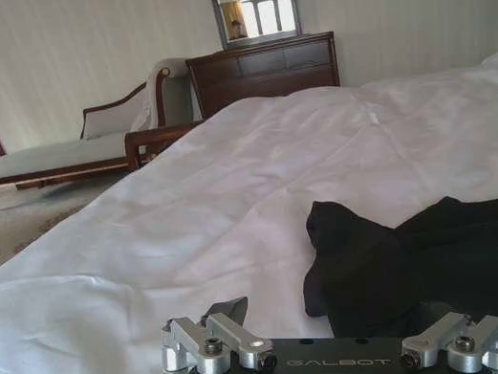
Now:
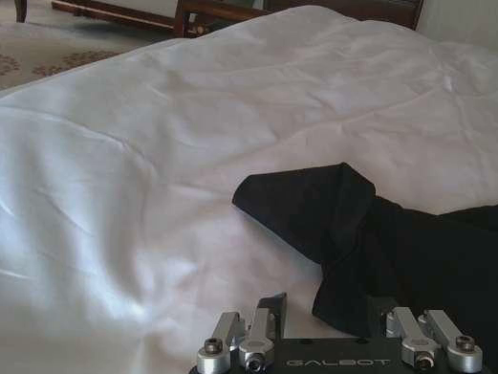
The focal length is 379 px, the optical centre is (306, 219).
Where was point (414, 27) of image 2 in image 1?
[337, 82]
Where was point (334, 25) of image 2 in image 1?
[264, 108]
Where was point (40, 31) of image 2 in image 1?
[12, 213]
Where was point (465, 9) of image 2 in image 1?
[374, 52]
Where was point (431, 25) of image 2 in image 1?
[352, 75]
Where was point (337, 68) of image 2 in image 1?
[274, 143]
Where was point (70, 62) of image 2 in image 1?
[44, 229]
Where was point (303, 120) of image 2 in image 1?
[253, 197]
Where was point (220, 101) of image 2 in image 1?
[175, 210]
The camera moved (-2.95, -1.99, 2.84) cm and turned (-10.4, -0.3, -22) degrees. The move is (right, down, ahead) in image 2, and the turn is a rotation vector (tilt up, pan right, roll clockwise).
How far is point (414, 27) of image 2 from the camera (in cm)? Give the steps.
Same point in image 1: (337, 82)
Lens distortion: small
With the camera's turn undone = (337, 82) rotated by (10.4, 0.3, 22) degrees = (409, 24)
Parallax in x = 409 - 414 = -5 px, too small to triangulate
Estimated depth ≈ 271.4 cm
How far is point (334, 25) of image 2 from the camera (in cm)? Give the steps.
Same point in image 1: (264, 108)
Lens distortion: small
With the camera's turn undone = (264, 108) rotated by (10.4, 0.3, 22) degrees = (325, 22)
Parallax in x = 325 - 334 = -9 px, too small to triangulate
Estimated depth ≈ 115.7 cm
